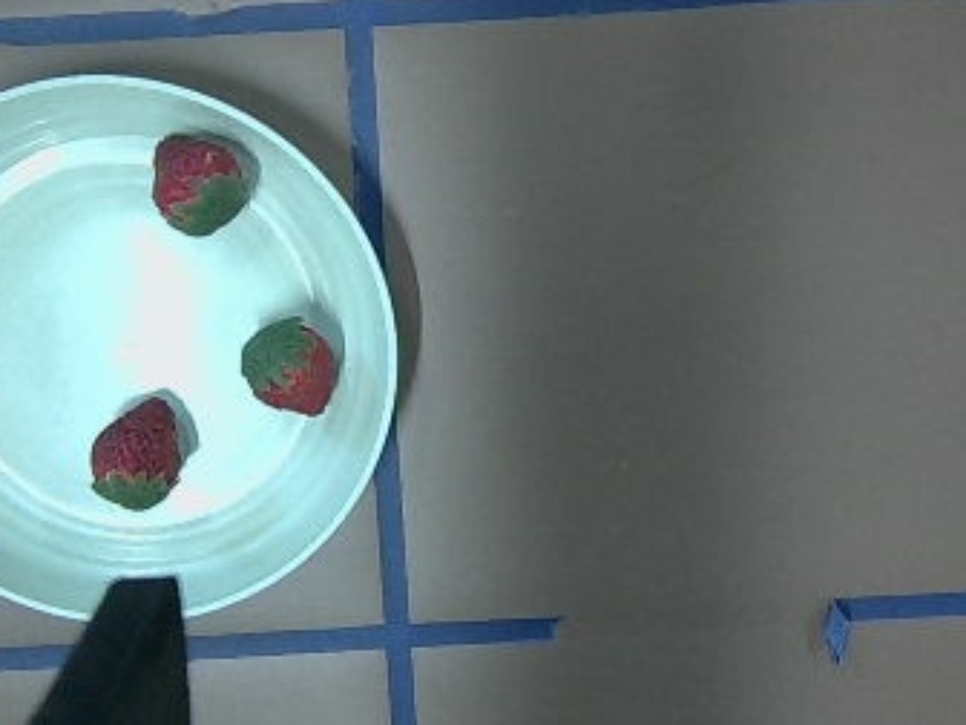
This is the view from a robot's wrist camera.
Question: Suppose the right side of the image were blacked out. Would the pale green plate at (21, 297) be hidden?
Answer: no

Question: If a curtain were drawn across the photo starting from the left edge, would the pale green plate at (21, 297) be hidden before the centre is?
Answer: yes

